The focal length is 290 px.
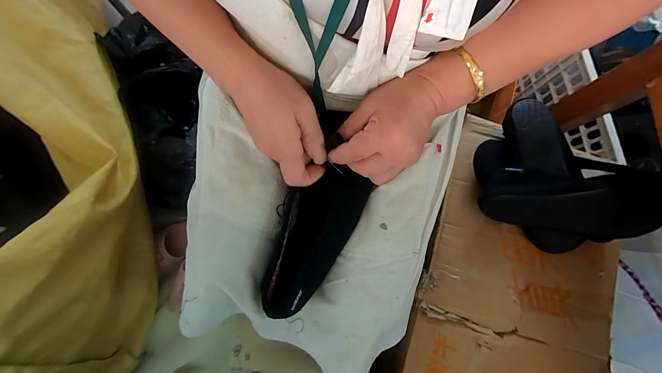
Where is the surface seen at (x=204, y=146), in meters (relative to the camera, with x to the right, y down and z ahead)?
(-0.168, -0.053, 0.388)

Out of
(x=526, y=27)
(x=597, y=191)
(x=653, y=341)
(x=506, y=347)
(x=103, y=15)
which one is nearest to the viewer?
(x=526, y=27)

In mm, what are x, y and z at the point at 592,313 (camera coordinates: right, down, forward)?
(430, 209, 480)

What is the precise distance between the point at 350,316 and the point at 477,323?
0.883 ft

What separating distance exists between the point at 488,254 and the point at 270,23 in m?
0.479

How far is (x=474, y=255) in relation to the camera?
0.501m

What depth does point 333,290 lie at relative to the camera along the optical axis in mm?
350

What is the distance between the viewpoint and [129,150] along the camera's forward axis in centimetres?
55.9

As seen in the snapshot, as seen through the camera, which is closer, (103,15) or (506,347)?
(506,347)

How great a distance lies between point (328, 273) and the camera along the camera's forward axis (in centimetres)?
36.0

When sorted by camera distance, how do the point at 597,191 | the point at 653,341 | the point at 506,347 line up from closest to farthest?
1. the point at 597,191
2. the point at 506,347
3. the point at 653,341

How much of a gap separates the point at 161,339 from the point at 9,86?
61.5cm

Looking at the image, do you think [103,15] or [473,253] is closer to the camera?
[473,253]

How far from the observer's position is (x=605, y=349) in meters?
0.479

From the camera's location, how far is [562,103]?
1.633 ft

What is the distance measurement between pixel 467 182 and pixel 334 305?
1.132 ft

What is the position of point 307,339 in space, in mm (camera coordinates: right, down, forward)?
(-32, 212, 404)

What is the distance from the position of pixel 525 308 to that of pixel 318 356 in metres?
0.340

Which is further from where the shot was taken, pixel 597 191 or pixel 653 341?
pixel 653 341

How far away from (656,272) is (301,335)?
95.0 centimetres

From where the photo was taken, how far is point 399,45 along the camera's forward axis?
207mm

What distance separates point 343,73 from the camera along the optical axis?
0.248 metres

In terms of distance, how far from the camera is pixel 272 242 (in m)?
0.373
